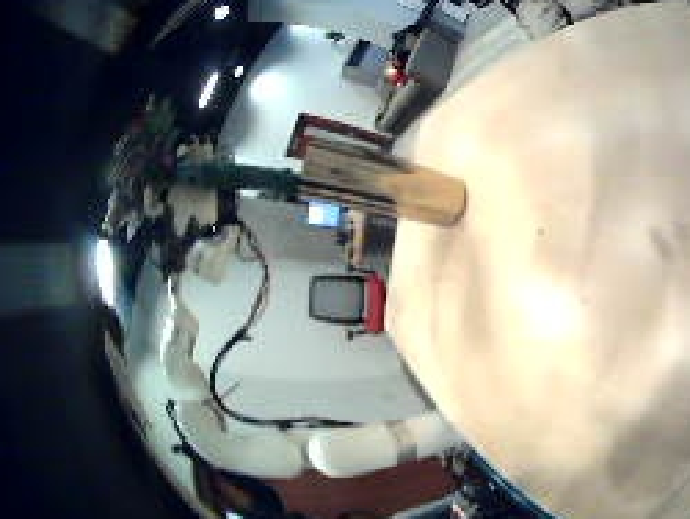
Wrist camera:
- How far away does pixel column 335, row 84 sit from the point where this was shot? A rough figure will do.
- 335 cm
- I want the one farther from the camera, pixel column 539, row 310 or pixel column 481, row 128.
- Pixel column 481, row 128
- Pixel column 589, row 224 — depth? A rough figure will do.
- 10 cm
- How much distance separates the camera from pixel column 321, row 120? A rough figure will do.
- 345 cm
- i need the depth for pixel column 589, row 197
A rough figure will do.
- 10 cm
- Say the depth of pixel column 448, row 59. A rough figure will do.
- 175 cm
